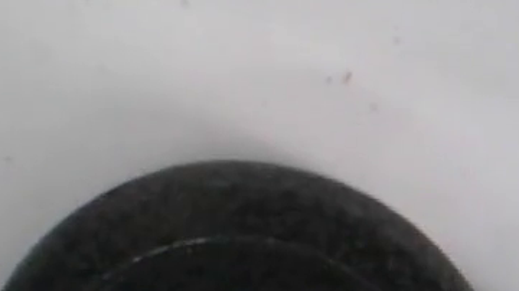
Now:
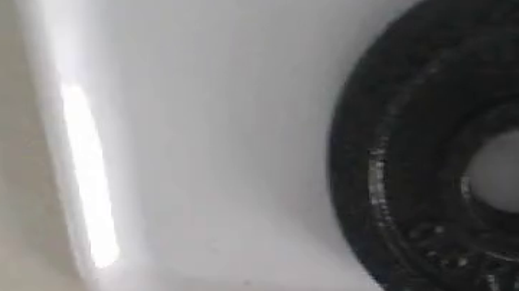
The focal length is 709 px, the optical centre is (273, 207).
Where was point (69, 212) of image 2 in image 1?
out of view
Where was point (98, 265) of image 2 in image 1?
out of view
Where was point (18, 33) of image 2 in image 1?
out of view
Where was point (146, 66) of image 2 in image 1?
out of view
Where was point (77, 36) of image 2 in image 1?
out of view
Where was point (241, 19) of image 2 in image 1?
out of view
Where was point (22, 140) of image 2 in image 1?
out of view
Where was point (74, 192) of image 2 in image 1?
out of view
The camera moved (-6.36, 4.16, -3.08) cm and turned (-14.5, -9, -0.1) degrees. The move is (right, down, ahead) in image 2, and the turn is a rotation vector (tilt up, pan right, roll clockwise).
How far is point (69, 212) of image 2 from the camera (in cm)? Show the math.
In image 1: out of view, so can't triangulate
Estimated depth ≈ 21.1 cm
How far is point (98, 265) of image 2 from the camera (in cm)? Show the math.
In image 1: out of view, so can't triangulate
Estimated depth ≈ 21.6 cm
